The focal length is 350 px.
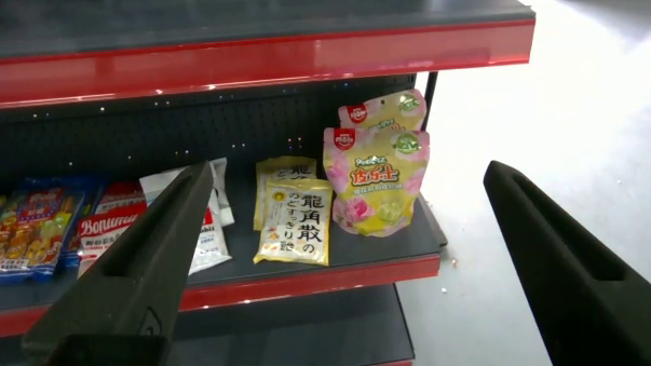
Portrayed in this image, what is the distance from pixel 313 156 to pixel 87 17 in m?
0.532

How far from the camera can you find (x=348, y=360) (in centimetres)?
91.9

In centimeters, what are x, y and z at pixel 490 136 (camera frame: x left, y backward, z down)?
(-80.5, -174.9, -22.5)

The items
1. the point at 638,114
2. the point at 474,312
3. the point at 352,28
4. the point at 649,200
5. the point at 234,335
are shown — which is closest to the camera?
the point at 352,28

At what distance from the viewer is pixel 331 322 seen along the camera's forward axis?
38.74 inches

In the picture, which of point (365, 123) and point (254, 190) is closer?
point (365, 123)

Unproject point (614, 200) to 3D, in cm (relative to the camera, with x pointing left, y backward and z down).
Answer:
(-121.0, -150.6, 7.2)

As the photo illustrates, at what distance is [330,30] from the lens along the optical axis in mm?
315

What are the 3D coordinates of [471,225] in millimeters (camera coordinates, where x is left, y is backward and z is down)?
(-573, -1406, 167)

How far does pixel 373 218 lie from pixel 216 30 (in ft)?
1.406

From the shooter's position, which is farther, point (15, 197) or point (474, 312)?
point (474, 312)

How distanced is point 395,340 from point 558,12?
265.2 centimetres

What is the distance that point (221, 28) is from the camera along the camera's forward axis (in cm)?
32.1

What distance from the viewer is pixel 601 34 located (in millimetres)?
2328

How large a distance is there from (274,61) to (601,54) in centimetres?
262.9

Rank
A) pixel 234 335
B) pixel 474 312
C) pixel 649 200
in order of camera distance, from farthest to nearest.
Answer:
pixel 649 200 → pixel 474 312 → pixel 234 335

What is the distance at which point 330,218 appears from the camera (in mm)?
702

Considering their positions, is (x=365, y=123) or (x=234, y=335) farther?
(x=234, y=335)

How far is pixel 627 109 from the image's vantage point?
1876 mm

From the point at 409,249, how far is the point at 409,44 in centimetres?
42.4

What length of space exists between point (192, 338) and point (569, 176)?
163.8cm

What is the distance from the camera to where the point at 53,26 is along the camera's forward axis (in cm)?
34.0

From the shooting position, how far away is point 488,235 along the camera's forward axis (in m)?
1.373
